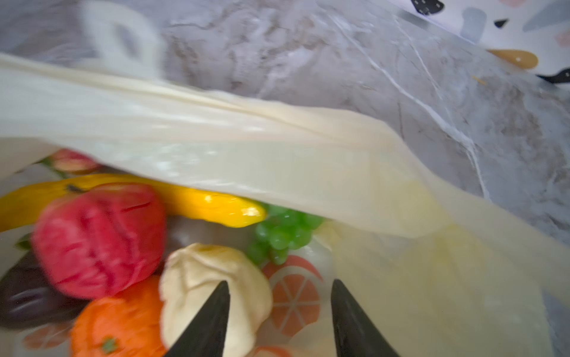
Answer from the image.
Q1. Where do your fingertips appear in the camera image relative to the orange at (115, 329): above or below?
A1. above

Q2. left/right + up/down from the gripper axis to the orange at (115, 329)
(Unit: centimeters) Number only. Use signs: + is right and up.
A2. -10.4, -4.8

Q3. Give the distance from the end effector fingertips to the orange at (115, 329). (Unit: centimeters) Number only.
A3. 11.5

